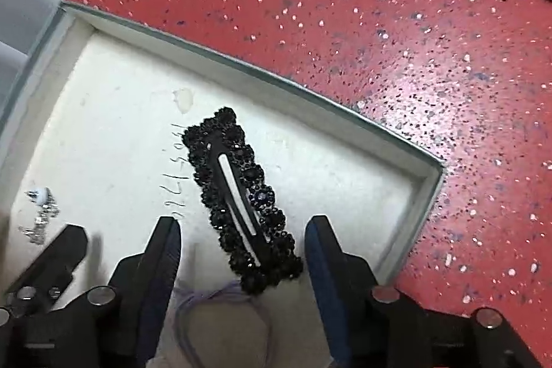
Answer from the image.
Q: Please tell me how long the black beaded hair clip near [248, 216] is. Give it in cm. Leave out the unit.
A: 7.7
